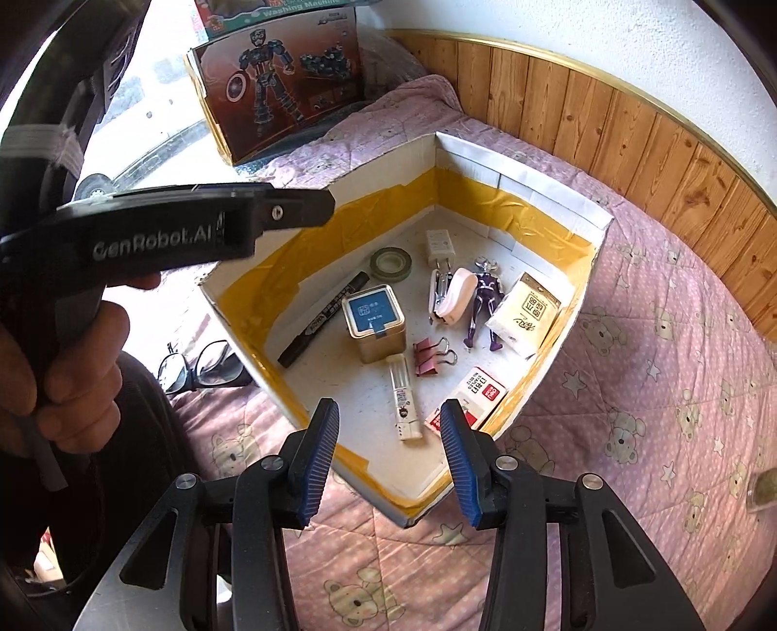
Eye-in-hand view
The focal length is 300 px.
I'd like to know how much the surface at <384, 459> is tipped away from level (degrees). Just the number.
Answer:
1
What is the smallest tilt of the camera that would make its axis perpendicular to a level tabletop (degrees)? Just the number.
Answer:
33
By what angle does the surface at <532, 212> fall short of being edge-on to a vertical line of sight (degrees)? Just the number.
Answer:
2
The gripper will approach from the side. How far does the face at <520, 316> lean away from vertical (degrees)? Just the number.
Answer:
82
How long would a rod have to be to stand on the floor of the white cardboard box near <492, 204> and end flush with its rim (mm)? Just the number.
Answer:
118
